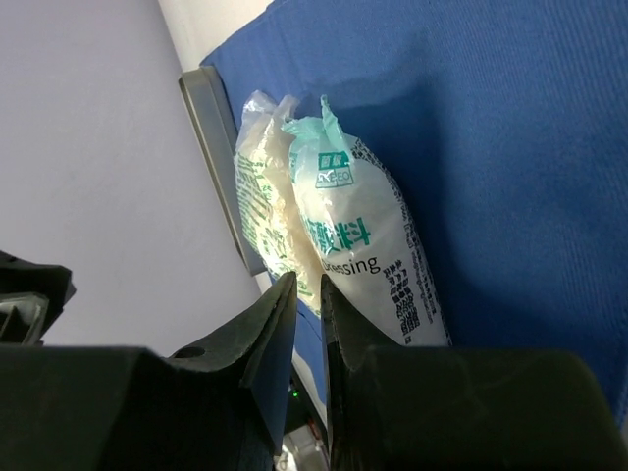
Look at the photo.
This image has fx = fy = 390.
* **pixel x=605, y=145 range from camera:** 4.9 cm
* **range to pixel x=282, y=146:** 15.6 cm
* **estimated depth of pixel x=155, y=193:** 76.4 cm
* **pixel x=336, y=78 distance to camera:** 11.7 cm
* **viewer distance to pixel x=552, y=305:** 6.9 cm
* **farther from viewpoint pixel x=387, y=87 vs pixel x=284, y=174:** pixel x=284, y=174
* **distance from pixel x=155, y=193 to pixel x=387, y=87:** 75.6 cm
